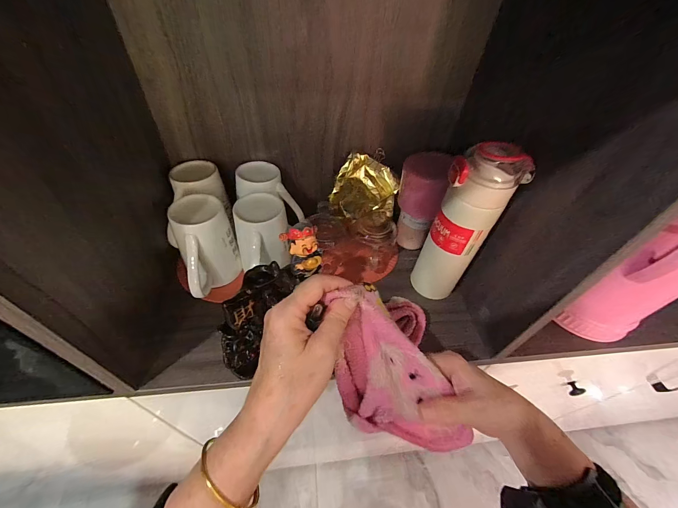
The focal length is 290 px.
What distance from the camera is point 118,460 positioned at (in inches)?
41.39

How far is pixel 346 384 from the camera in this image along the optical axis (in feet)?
0.975

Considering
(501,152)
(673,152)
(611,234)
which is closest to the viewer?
(673,152)

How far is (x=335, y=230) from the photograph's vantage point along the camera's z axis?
473 mm

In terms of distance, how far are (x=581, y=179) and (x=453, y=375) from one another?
21.1 centimetres

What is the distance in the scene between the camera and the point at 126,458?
3.511ft

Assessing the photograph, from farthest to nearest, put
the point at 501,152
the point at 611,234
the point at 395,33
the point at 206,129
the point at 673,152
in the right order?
the point at 206,129 > the point at 395,33 > the point at 501,152 > the point at 611,234 > the point at 673,152

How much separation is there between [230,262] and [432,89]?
1.235 feet

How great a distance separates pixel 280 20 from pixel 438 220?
0.299m

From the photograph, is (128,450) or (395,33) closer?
(395,33)

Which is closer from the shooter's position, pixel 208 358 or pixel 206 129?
pixel 208 358

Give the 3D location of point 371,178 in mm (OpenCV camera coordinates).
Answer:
(53, -123, 474)

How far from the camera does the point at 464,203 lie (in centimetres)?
32.7

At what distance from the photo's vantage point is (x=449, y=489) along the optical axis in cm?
101.2

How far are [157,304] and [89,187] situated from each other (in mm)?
156

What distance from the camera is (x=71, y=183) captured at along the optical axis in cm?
25.7

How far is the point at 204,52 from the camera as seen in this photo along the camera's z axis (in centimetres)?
34.7

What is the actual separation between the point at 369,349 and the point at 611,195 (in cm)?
23.4

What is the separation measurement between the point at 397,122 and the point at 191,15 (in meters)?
0.282

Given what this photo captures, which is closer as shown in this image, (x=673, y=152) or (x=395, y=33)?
(x=673, y=152)

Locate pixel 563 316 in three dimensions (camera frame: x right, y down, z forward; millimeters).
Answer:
(325, 90, 419)

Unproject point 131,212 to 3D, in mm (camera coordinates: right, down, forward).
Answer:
(-245, -49, 342)

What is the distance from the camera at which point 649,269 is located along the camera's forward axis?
0.326 metres
